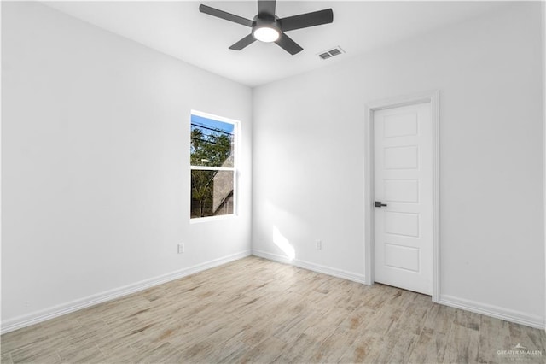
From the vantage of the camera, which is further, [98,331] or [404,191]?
[404,191]

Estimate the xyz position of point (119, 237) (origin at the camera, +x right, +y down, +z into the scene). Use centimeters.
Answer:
(-172, 61, 302)

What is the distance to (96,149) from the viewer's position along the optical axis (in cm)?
285

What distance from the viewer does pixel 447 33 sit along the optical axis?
2.82 m

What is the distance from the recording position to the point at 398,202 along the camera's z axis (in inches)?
127

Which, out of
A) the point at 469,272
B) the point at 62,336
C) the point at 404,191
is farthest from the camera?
the point at 404,191

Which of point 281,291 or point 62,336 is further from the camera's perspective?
point 281,291

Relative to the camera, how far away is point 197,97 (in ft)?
12.6

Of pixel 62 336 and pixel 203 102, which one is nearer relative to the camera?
pixel 62 336

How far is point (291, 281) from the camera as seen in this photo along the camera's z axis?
11.4 ft

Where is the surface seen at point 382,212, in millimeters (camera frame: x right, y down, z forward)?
(1364, 377, 3361)

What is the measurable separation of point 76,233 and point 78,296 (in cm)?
63

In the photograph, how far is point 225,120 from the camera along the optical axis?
4312mm

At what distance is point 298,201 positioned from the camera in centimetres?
407

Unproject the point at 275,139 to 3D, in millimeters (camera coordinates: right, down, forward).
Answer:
(34, -682, 4363)

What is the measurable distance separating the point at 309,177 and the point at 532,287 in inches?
101

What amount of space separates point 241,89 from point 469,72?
3097 millimetres

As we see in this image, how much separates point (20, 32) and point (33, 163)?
1.16m

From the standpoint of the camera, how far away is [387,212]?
3.32 m

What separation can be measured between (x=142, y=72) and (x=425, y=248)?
3.88 meters

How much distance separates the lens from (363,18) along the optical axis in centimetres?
269

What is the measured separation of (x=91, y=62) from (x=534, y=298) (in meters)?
4.79

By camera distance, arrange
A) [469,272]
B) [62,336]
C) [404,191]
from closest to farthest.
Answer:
1. [62,336]
2. [469,272]
3. [404,191]
